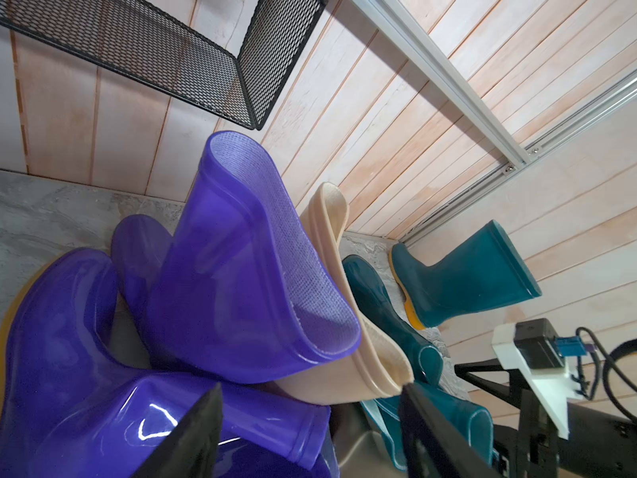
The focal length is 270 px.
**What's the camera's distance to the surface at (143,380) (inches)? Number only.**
7.5

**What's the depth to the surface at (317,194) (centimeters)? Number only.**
21.9

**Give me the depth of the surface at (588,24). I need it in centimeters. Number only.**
45.0

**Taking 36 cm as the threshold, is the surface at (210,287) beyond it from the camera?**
No

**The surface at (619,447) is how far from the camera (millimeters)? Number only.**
235

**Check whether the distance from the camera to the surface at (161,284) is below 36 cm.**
Yes

